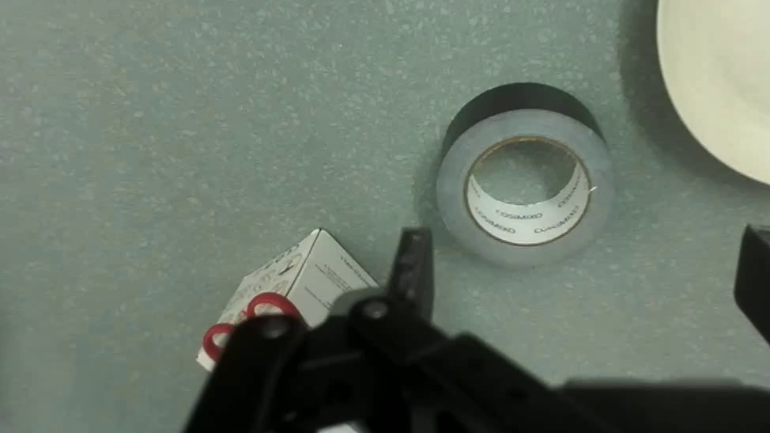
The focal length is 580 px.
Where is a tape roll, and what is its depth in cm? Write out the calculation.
Position in the image: (522, 236)
Opposite edges: (526, 83), (526, 266)
Span in the image = 266 − 83 = 183 px
True span ≈ 12.5 cm
Depth = focal length × true span ÷ span in the image = 580 × 12.5 ÷ 183 = 39.6 cm
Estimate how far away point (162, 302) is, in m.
0.50
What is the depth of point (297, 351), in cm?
10.4
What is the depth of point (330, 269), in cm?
43.5
